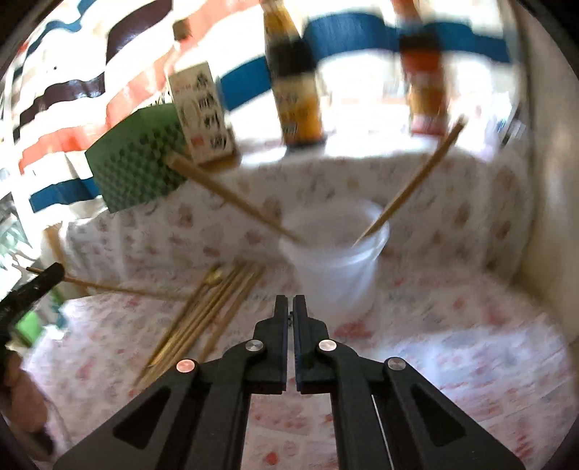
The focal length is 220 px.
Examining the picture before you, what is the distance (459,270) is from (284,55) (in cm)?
35.9

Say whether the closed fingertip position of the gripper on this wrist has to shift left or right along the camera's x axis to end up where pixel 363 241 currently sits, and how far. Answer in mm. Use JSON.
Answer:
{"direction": "right", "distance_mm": 56}

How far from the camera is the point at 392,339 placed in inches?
7.39

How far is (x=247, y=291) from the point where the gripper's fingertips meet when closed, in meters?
0.174

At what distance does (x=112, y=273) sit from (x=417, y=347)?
26.11 inches

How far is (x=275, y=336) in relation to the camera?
0.286 feet

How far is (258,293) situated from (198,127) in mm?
235

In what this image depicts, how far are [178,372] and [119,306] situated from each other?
0.371m

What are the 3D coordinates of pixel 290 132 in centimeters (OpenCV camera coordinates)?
(0.1, -14.3, 25.9)

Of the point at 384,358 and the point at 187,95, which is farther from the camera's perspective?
the point at 187,95

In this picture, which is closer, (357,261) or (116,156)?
(357,261)

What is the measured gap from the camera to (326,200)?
0.862 feet

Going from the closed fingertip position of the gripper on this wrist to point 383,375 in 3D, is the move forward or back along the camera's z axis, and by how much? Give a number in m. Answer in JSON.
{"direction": "back", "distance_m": 0.065}

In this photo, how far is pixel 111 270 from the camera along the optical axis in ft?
1.460

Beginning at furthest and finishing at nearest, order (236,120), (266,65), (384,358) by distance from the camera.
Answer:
(236,120), (266,65), (384,358)

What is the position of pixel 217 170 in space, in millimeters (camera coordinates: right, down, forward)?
(-98, -99, 279)

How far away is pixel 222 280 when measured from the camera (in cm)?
31.8

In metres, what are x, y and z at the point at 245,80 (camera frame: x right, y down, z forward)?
(-0.062, -0.230, 0.246)

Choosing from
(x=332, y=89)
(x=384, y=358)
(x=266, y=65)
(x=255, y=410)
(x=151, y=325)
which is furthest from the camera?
(x=151, y=325)

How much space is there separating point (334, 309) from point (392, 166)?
169mm

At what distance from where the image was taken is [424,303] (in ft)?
0.696

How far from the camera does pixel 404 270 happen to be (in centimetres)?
26.4

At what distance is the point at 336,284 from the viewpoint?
0.590 feet

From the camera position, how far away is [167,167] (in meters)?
0.261

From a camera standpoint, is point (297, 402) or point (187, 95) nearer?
point (297, 402)

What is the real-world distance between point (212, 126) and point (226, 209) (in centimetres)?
11.5

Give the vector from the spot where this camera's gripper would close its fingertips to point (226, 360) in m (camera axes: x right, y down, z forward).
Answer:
(-0.023, 0.005, -0.061)
